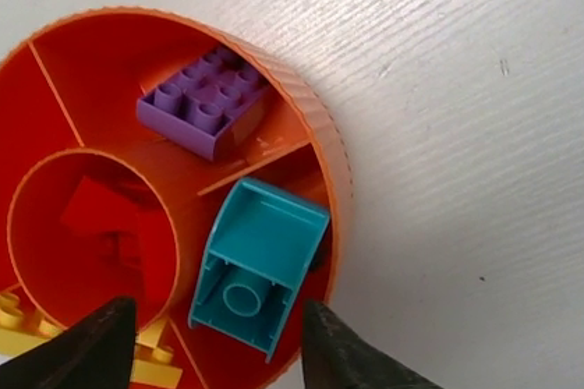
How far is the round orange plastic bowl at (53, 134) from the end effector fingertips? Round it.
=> Approx. 12 cm.
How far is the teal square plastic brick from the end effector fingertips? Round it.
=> Approx. 4 cm.
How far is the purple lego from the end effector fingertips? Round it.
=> Approx. 8 cm.
